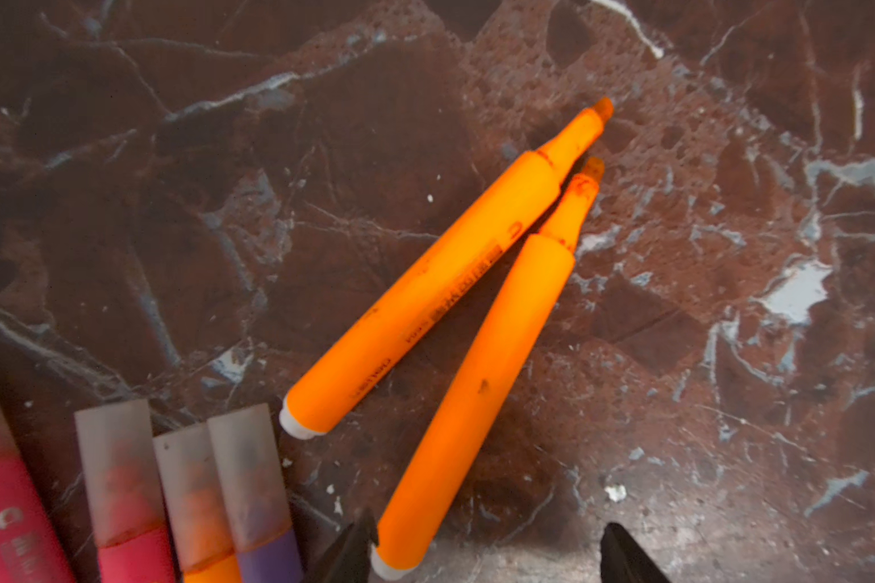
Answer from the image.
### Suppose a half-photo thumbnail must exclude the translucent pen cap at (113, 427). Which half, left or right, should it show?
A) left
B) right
B) right

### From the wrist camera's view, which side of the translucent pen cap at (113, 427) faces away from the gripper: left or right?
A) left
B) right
A) left

